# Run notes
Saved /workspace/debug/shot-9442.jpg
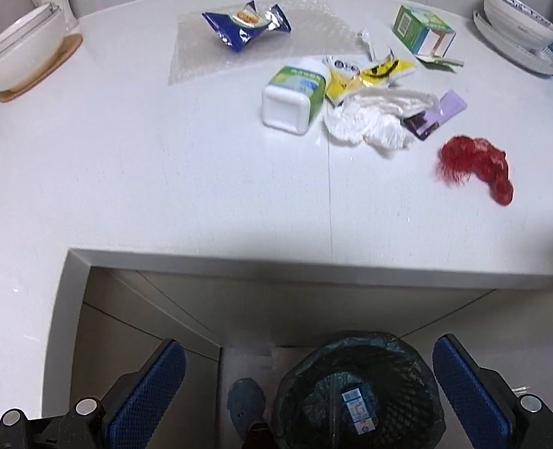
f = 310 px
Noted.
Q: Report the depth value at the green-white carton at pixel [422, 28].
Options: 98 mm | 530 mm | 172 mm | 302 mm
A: 302 mm
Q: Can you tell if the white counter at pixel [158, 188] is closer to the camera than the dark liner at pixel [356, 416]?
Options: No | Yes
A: Yes
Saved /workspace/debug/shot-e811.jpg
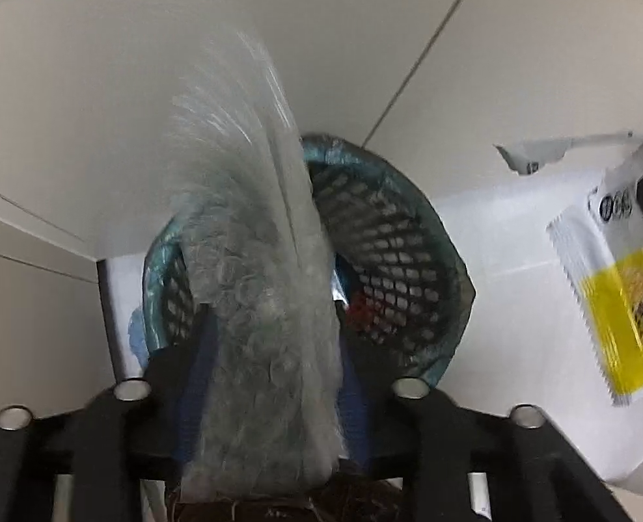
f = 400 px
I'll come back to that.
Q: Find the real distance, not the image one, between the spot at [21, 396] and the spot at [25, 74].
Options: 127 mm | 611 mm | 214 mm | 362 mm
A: 362 mm
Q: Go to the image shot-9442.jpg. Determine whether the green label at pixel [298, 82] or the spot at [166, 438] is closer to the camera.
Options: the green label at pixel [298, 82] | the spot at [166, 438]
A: the green label at pixel [298, 82]
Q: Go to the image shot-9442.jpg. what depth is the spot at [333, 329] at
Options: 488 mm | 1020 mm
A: 488 mm
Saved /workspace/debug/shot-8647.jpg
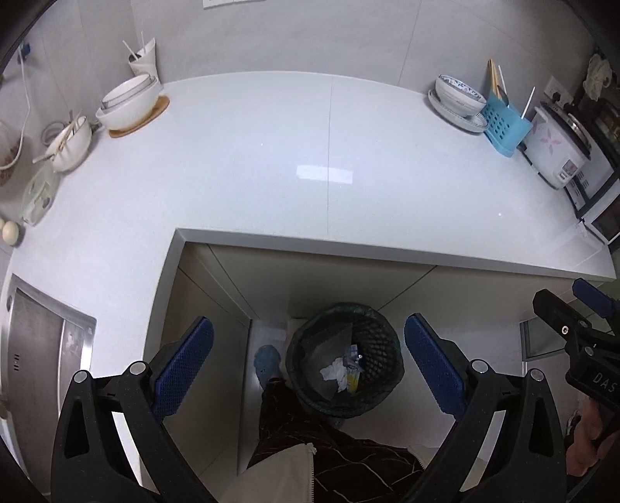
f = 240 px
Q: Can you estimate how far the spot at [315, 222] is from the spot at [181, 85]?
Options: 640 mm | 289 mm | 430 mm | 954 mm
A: 640 mm
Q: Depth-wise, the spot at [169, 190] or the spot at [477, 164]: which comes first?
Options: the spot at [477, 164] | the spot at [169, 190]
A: the spot at [169, 190]
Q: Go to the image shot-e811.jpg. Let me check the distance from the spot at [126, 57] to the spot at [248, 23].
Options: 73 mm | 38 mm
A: 73 mm
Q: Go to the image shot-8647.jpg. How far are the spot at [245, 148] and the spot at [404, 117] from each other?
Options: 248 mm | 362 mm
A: 362 mm
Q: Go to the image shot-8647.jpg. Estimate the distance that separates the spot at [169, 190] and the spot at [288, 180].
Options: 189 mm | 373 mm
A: 189 mm
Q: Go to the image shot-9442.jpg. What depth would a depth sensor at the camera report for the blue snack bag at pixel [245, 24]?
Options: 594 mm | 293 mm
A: 293 mm
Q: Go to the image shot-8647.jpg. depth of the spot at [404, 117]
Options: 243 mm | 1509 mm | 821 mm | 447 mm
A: 447 mm
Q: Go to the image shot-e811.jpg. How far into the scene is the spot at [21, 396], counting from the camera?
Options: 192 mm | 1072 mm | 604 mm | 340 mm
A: 340 mm
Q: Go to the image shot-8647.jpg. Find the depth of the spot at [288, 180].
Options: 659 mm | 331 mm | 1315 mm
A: 331 mm
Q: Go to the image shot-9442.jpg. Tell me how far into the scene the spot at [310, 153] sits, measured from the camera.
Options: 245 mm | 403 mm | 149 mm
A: 245 mm
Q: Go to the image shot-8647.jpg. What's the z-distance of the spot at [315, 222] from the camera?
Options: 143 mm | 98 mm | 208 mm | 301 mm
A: 301 mm
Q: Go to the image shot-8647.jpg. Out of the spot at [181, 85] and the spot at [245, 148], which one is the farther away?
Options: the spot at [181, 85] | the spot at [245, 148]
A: the spot at [181, 85]
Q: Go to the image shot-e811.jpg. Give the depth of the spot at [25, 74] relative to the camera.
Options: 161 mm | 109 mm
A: 161 mm
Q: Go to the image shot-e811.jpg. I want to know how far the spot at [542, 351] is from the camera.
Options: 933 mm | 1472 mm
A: 933 mm
